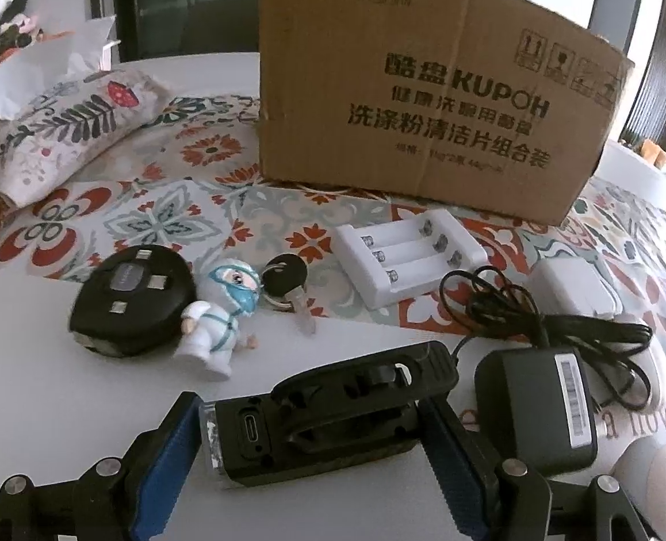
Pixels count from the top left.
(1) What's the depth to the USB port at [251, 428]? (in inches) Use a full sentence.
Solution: The z-distance from the camera to the USB port at [251, 428] is 3.7 in.
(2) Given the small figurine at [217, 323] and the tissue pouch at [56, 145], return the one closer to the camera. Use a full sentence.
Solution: The small figurine at [217, 323] and the tissue pouch at [56, 145] differ in depth, and the closer of them is the small figurine.
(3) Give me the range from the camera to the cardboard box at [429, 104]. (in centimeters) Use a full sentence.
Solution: In this image, the depth of the cardboard box at [429, 104] is roughly 17.4 cm.
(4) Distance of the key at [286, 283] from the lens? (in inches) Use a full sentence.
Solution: The key at [286, 283] is at a depth of 6.4 in.
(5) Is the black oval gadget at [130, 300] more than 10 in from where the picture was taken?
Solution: No
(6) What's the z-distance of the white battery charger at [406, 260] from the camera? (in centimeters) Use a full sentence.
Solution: The distance from the camera to the white battery charger at [406, 260] is 18.1 cm.
